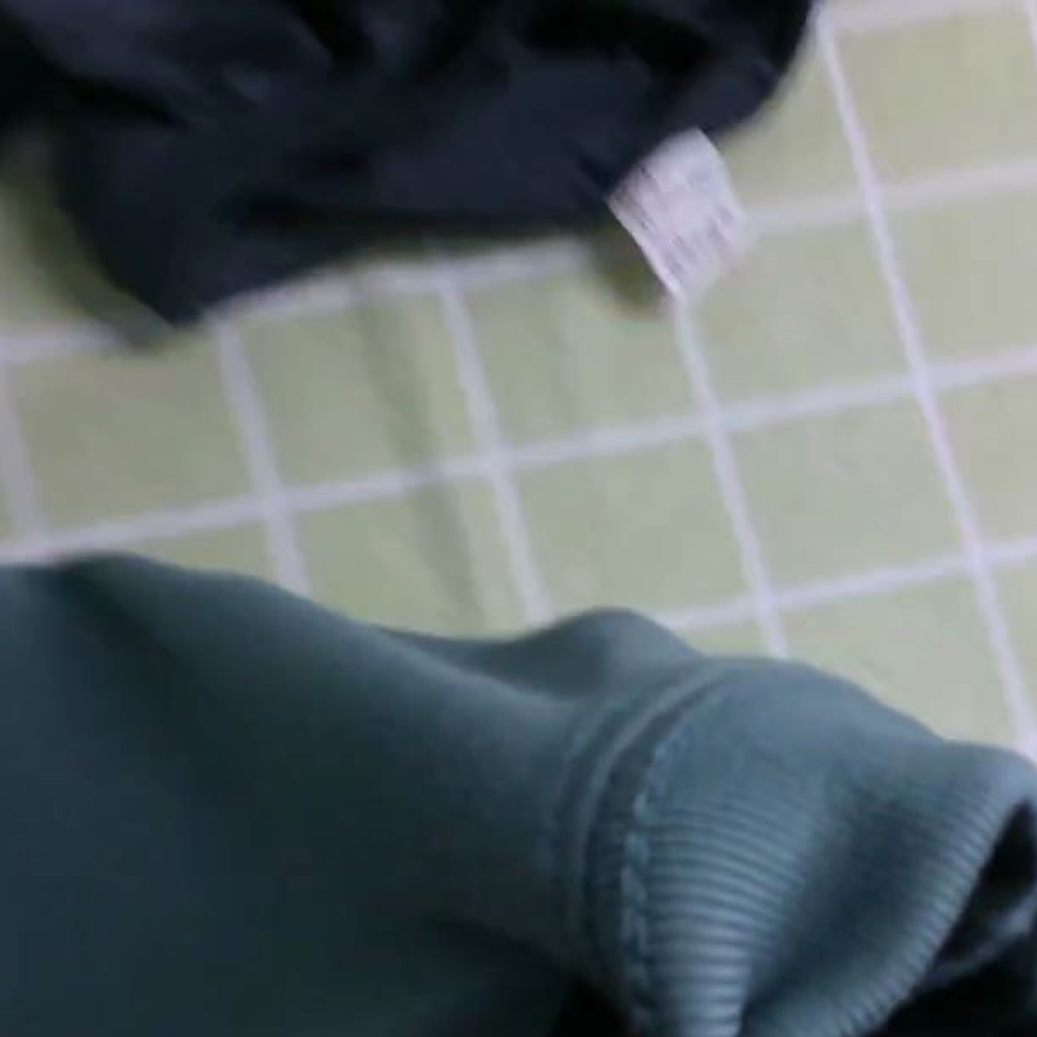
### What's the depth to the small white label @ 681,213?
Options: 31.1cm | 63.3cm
31.1cm

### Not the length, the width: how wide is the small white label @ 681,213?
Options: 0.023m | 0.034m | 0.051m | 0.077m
0.023m

